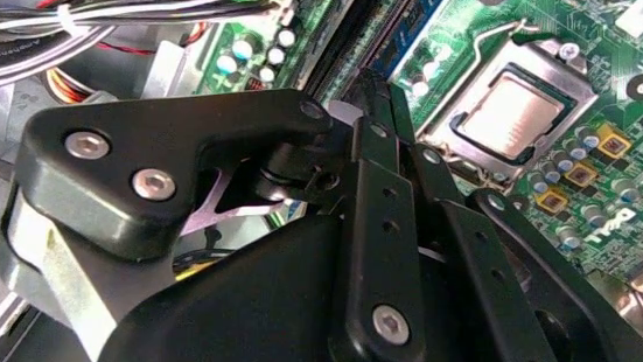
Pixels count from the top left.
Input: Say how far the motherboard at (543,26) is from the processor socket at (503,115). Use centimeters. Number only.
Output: 3.8
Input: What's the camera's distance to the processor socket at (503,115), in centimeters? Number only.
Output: 18.9
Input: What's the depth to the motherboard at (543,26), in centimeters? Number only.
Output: 17.3
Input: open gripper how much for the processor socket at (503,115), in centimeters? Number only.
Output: 5.6
